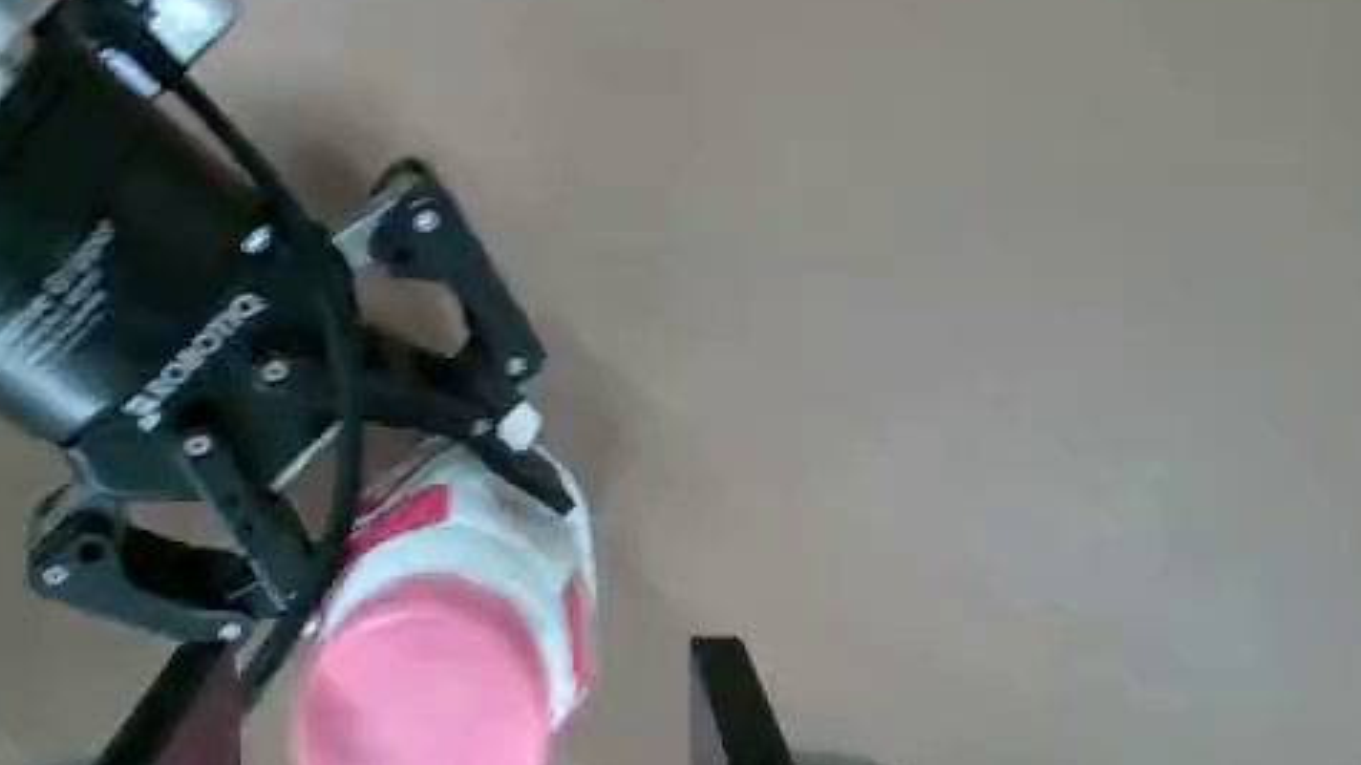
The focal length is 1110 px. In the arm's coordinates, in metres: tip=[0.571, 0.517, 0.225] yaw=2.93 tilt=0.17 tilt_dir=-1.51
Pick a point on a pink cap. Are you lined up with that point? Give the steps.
Pink cap: pixel (428, 714)
Where the gripper would land: (471, 671)
Offset right in the image ≈ -0.005 m
Offset up in the image ≈ -0.004 m
Image right, in the arm's axes = (cos(yaw), sin(yaw)) = (cos(2.93), sin(2.93)) = (-0.978, 0.210)
Image up, in the arm's axes = (-sin(yaw), cos(yaw)) = (-0.210, -0.978)
Move = offset right * image right + offset up * image up = -0.005 * (-0.978, 0.210) + (-0.004) * (-0.210, -0.978) = (0.006, 0.003) m
Target = tip + move = (0.571, 0.517) + (0.006, 0.003) = (0.577, 0.520) m
Distance to move = sqrt(0.006^2 + 0.003^2) = 0.007 m
Lined up (within 0.02 m)? 0.007 < 0.02, so yes
